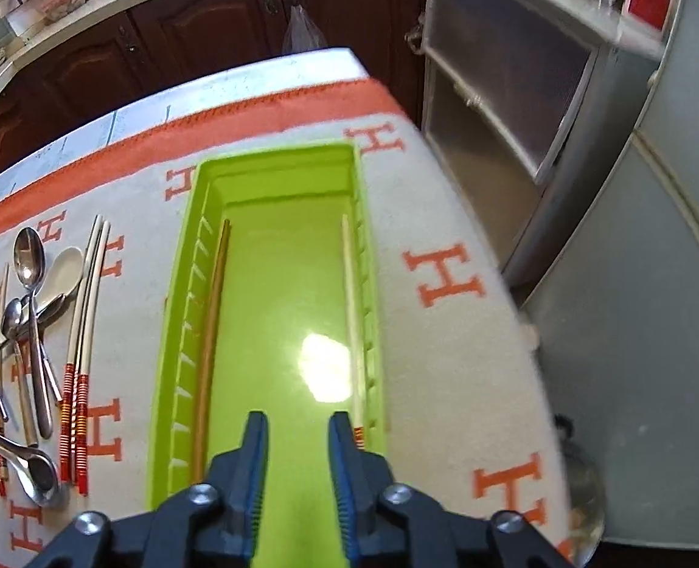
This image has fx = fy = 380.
Operator: Quick one: depth of the brown chopstick located at (211, 332) (mm)? Reply in plain English.
Robot: Somewhere near 228 mm.
Operator: Distance from the pale chopstick located at (353, 308) to the green tray located at (277, 296) (mm)? Reply in plain English.
Robot: roughly 51 mm
Operator: Along the viewing direction, how far away is the pale chopstick located at (353, 308) (mm)? Reply in plain English.
Robot: Depth: 237 mm.
Operator: Distance from camera to point (520, 427): does it exceed 400 mm?
Robot: no
Operator: is the green tray located at (277, 296) nearer to camera compared to point (184, 165)
Robot: yes
